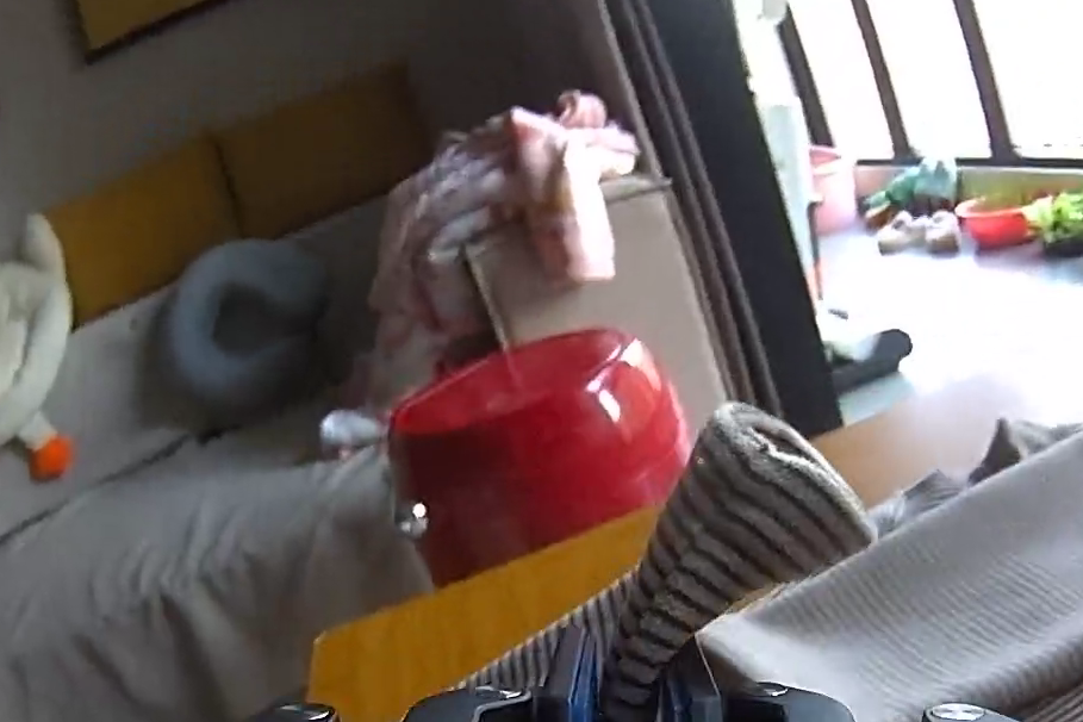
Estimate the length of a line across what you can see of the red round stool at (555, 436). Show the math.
Physical size ~ 24.7 cm
Opposite edges: (397, 496), (672, 392)
Size in pixels = sqrt((672 - 397)**2 + (496 - 392)**2) = 294 px
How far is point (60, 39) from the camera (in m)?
1.437
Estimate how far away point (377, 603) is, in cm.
97.5
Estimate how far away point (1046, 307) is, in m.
2.124
